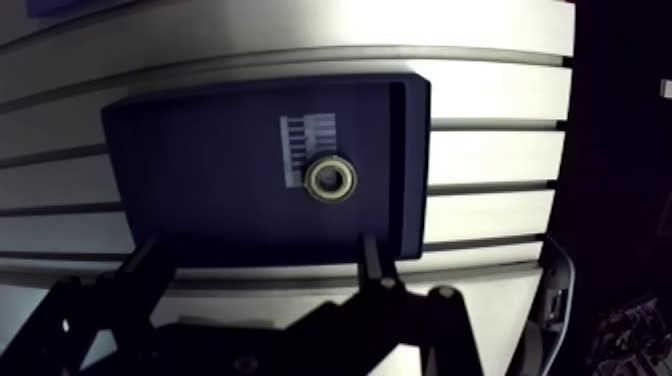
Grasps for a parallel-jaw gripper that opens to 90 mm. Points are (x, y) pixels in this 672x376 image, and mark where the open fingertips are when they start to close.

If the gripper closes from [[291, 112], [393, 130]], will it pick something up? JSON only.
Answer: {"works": false, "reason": "misses"}

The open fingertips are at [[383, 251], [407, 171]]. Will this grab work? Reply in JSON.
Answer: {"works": false, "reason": "misses"}

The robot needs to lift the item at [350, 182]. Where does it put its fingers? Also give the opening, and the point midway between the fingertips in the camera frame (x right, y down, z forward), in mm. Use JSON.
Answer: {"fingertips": [[290, 176], [369, 177]], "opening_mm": 54, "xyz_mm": [-1, -15, 258]}

